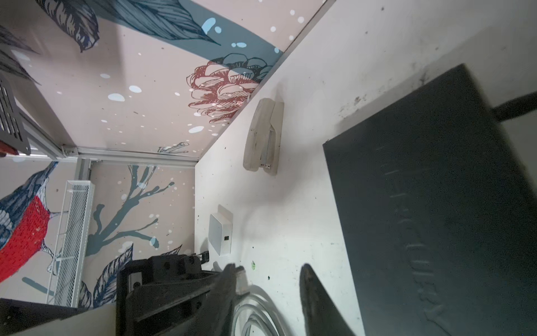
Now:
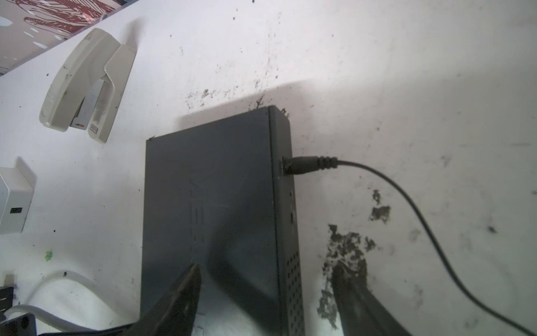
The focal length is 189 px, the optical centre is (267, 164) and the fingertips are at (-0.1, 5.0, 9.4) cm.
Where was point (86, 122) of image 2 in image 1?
[264, 162]
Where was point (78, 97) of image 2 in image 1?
[261, 145]
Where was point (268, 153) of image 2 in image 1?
[477, 105]
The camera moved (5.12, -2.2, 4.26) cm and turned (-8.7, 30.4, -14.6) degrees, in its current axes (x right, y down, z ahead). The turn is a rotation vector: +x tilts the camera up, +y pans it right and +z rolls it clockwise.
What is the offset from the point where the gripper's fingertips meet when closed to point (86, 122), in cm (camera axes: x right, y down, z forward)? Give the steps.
In image 1: (264, 162)
Lens distortion: small
Corrected for the turn = (264, 162) rotated by (8.7, -30.4, 14.6) degrees = (157, 114)
Shift in x = 157 - 86 = 71 px
Pixels from centre = 157 - 267 = -110 px
Depth = (focal length * move right - pixels from centre * move ahead) / shift = (189 * 5.12 - (-110) * 4.26) / 71 = (967.68 - (-468.6)) / 71 = 1436.28 / 71 = 20.2 cm
Right of the camera ~ -19.5 cm
Down from the camera ~ -4.3 cm
From the fingertips = (right, down, depth) - fingertips = (-19.5, -4.3, 20.2) - (-0.1, 5.0, 9.4) = (-19.4, -9.3, 10.8) cm
Between the fingers? no
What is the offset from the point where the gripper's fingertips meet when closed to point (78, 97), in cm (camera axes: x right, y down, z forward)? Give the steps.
In image 1: (261, 145)
Lens distortion: small
Corrected for the turn = (261, 145) rotated by (8.7, -30.4, 14.6) degrees = (158, 93)
Shift in x = 158 - 78 = 80 px
Pixels from centre = 158 - 267 = -109 px
Depth = (focal length * move right - pixels from centre * move ahead) / shift = (189 * 5.12 - (-109) * 4.26) / 80 = (967.68 - (-464.34)) / 80 = 1432.02 / 80 = 17.9 cm
Right of the camera ~ -18.1 cm
Down from the camera ~ -6.0 cm
From the fingertips = (right, down, depth) - fingertips = (-18.1, -6.0, 17.9) - (-0.1, 5.0, 9.4) = (-18.0, -11.0, 8.5) cm
Between the fingers? no
